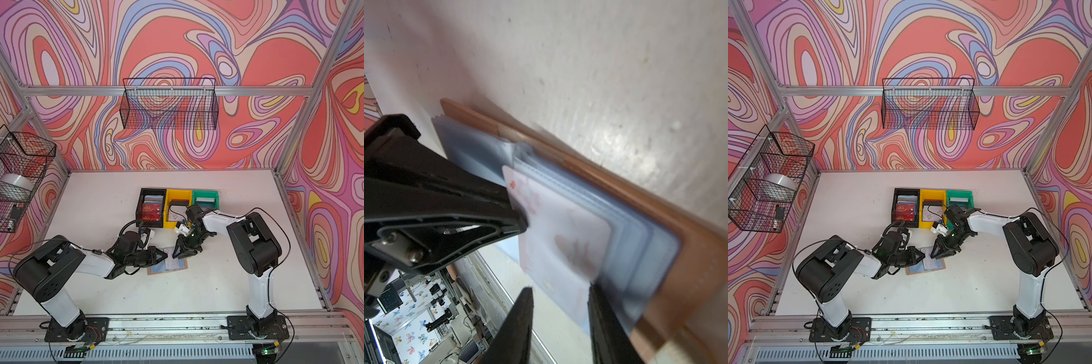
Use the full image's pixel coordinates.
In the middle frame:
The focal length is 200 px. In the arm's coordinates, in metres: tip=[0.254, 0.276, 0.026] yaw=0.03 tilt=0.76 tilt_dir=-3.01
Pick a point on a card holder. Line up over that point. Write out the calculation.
Card holder: at (700, 252)
Where the gripper would land: (581, 280)
Gap right in the picture ~ 0.038 m
Gap up in the picture ~ 0.045 m
Picture right, in the arm's axes = (cos(yaw), sin(yaw)) = (cos(0.03), sin(0.03)) = (1.000, 0.030)
Picture up, in the arm's axes = (-sin(yaw), cos(yaw)) = (-0.030, 1.000)
Move = gap right * picture right + gap up * picture up = 0.038 * (1.000, 0.030) + 0.045 * (-0.030, 1.000) = (0.037, 0.046) m
Target = tip + move = (0.254, 0.276) + (0.037, 0.046) = (0.291, 0.322) m
Length of the move = sqrt(0.037**2 + 0.046**2) = 0.059 m
Already lined up (within 0.02 m)? 0.059 >= 0.02, so no
